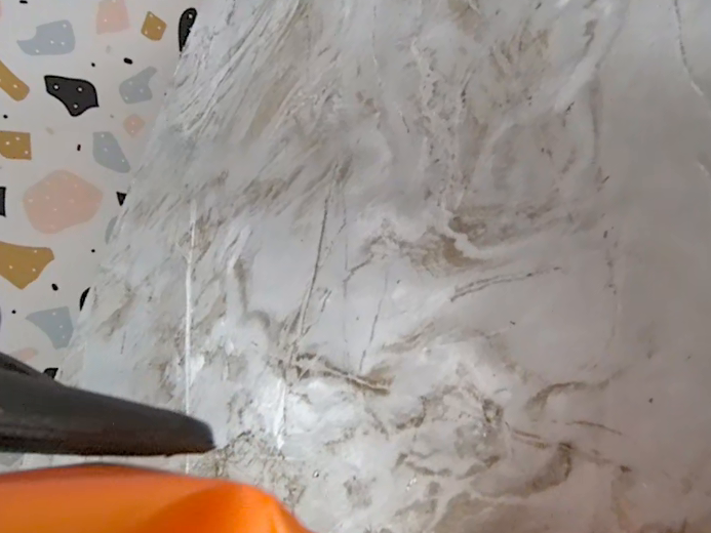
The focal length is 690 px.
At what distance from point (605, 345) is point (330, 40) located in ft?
0.930

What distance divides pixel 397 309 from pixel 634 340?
12.0 centimetres

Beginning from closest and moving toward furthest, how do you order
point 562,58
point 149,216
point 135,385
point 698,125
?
point 698,125 < point 562,58 < point 135,385 < point 149,216

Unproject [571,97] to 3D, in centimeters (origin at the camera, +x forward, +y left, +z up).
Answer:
(25.7, -8.4, 6.0)

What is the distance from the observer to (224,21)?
591 mm

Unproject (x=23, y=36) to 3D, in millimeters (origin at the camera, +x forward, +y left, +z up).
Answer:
(666, 272, 180)

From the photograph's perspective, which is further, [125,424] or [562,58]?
[562,58]

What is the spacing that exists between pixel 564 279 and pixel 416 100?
0.461 ft

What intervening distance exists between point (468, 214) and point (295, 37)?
239 mm

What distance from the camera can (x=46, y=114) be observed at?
0.685 m

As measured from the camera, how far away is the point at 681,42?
0.222m

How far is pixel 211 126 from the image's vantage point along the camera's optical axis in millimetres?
544

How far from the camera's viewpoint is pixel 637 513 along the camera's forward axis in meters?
0.183

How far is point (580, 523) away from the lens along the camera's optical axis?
19.7 centimetres

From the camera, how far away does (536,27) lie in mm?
286

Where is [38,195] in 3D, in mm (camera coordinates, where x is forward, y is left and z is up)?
(695, 276, 57)

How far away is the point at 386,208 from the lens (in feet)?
1.090

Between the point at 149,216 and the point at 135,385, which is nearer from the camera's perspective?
the point at 135,385

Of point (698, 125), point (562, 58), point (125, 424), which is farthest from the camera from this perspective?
point (562, 58)

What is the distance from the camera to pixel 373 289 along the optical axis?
0.319 metres

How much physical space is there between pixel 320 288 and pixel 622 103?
0.175m

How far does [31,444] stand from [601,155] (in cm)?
19.1

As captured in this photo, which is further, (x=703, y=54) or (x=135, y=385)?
(x=135, y=385)
